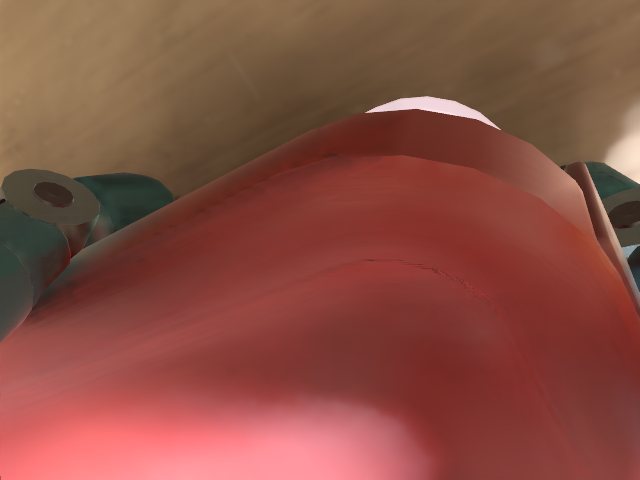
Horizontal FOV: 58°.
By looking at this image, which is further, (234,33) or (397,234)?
(234,33)

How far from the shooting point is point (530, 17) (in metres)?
0.114

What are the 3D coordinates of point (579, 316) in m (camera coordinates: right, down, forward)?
(0.030, 0.009, 0.066)

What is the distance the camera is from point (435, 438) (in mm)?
88

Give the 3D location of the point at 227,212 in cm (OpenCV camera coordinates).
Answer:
(-1.1, -0.3, 7.2)

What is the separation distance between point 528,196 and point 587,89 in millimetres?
70

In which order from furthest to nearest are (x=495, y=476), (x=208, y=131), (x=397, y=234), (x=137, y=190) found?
(x=208, y=131), (x=137, y=190), (x=495, y=476), (x=397, y=234)

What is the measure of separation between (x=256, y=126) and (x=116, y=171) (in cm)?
4.4

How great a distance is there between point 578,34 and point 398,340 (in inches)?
2.95

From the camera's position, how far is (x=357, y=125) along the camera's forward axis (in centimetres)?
7.3

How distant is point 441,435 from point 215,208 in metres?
0.048

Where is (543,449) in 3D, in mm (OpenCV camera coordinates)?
(33, 31, 84)

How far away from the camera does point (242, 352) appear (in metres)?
0.088

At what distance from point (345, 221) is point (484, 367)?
30 mm

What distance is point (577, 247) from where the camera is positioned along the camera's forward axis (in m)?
0.063

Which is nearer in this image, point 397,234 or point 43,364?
point 397,234

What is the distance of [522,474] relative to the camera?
88 millimetres

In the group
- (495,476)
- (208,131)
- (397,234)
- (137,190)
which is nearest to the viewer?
(397,234)

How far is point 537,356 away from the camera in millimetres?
71

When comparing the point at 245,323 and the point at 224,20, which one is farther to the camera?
the point at 224,20

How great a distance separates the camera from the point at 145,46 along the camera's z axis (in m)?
0.136

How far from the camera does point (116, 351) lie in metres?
0.092

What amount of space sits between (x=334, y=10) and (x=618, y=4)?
0.055 meters
